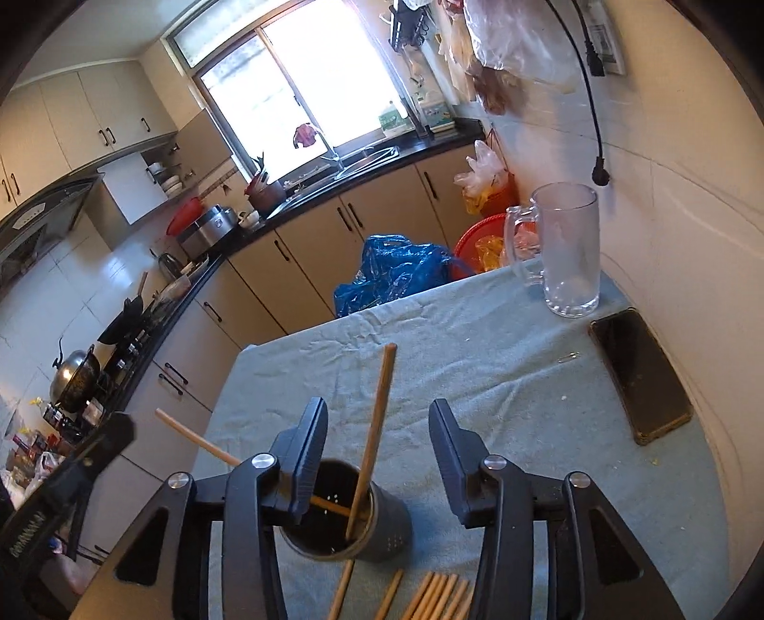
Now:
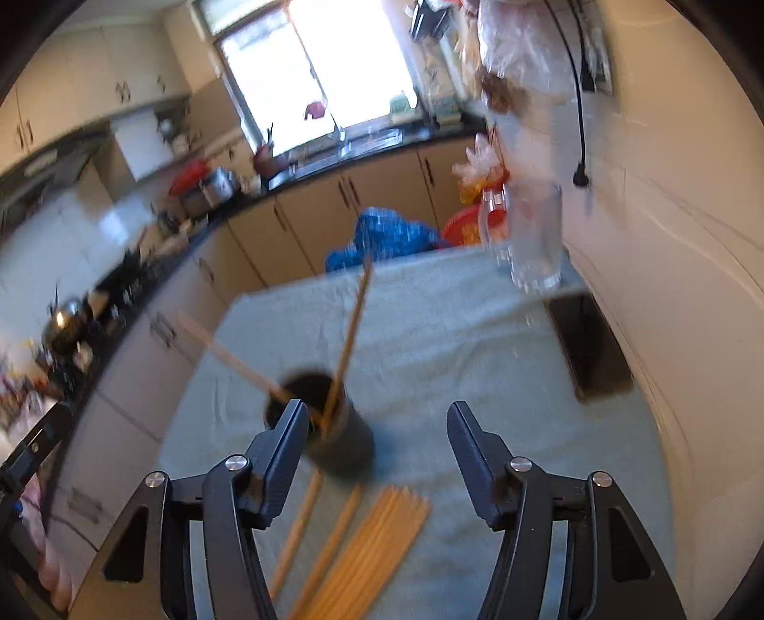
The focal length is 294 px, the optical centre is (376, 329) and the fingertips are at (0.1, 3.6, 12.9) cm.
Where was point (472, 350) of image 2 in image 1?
[514, 397]
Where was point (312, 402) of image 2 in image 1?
[336, 496]
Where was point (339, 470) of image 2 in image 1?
[374, 558]
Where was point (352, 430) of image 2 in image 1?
[385, 513]
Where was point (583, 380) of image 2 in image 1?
[640, 419]
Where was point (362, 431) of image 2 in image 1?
[396, 512]
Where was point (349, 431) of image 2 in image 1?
[381, 515]
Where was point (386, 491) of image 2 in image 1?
[428, 578]
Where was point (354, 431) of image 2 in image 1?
[387, 514]
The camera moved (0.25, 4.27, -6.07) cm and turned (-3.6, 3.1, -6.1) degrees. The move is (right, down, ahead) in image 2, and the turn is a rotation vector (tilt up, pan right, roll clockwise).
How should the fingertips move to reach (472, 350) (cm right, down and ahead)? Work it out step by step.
Same point in image 1: (514, 397)
Lens distortion: too large to triangulate
Estimated depth ≈ 35.0 cm
Right of the camera ≈ 11.9 cm
Down from the camera ≈ 2.6 cm
From the fingertips = (right, down, depth) - fingertips = (11.9, 2.6, 35.0) - (0.1, 3.6, 12.9) = (11.8, -1.0, 22.1) cm
Between the fingers? no
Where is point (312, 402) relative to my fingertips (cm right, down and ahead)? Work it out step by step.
Same point in image 1: (336, 496)
Lens distortion: too large to triangulate
Estimated depth ≈ 27.8 cm
Right of the camera ≈ -6.3 cm
Down from the camera ≈ 7.2 cm
From the fingertips = (right, down, depth) - fingertips = (-6.3, 7.2, 27.8) - (0.1, 3.6, 12.9) = (-6.4, 3.6, 14.9) cm
Between the fingers? no
